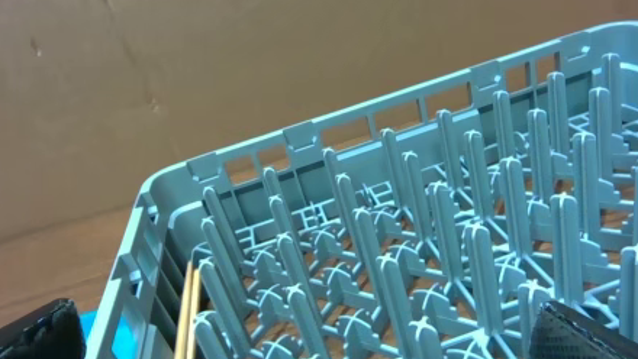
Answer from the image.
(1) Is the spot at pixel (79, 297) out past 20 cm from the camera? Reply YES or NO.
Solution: YES
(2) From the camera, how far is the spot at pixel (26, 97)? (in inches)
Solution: 22.0 in
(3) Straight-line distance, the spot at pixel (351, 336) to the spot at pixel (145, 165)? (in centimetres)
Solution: 41.5 cm
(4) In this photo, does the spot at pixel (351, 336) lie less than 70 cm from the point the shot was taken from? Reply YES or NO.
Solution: YES
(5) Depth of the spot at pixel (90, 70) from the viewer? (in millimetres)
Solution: 552 mm
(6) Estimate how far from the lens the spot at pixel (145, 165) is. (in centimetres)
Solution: 61.4 cm
